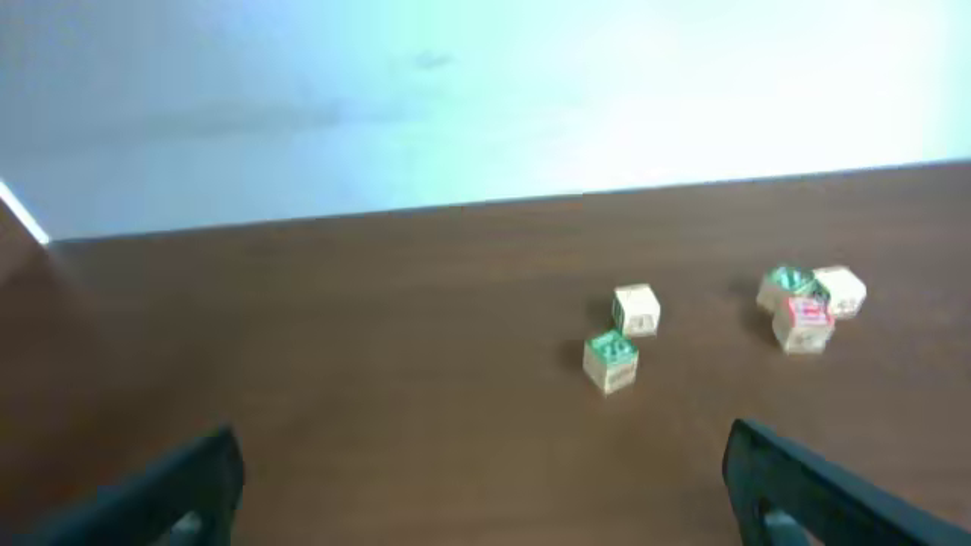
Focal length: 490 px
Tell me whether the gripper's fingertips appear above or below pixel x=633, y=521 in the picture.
Above

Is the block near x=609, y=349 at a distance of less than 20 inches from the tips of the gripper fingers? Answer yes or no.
Yes

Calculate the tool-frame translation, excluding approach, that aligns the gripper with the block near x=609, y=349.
3.6 inches right, 5.6 inches down

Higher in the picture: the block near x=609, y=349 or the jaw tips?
The block near x=609, y=349

